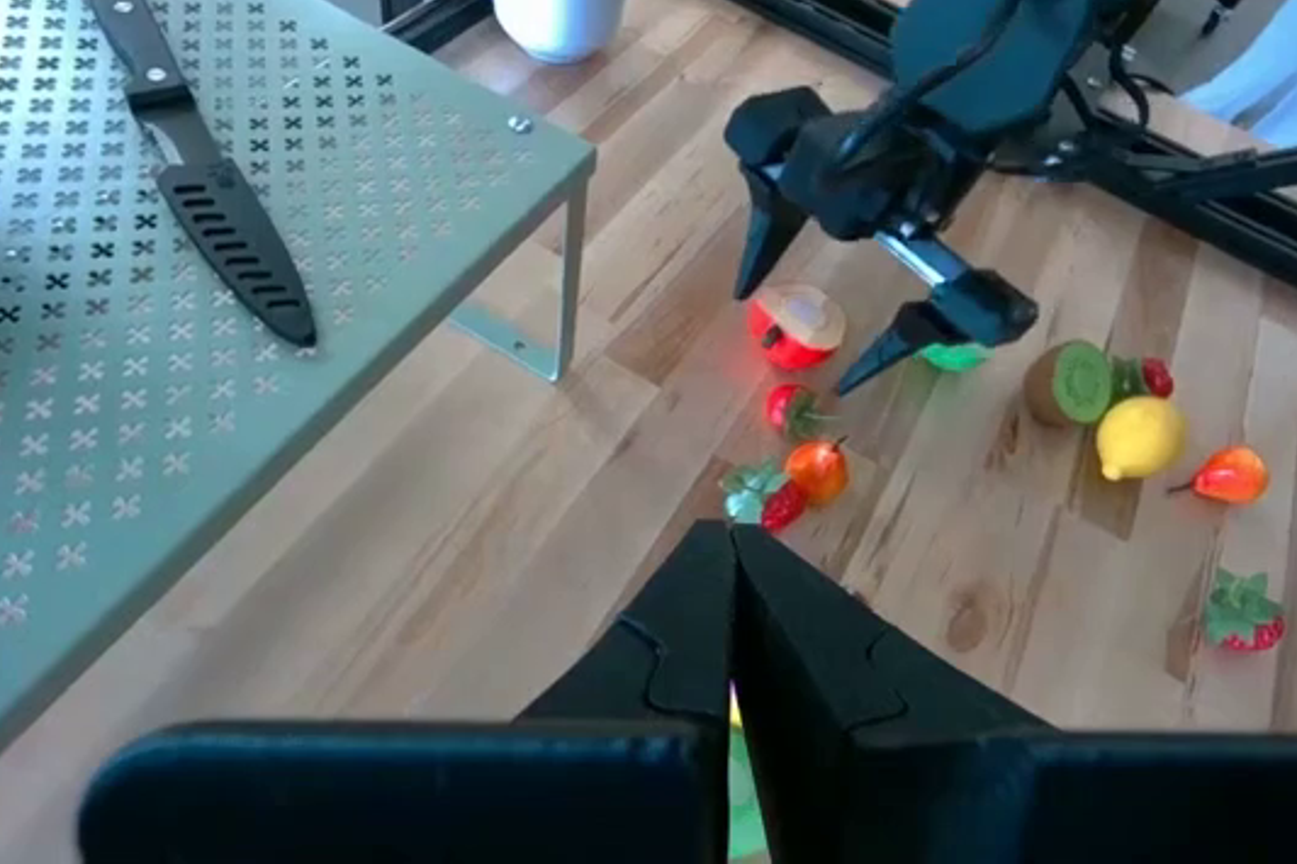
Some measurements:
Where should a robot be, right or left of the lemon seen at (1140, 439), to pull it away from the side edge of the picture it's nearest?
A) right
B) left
B
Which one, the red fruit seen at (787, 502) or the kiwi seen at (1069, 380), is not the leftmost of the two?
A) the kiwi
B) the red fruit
A
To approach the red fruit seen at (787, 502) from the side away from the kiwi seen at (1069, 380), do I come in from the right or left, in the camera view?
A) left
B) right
A
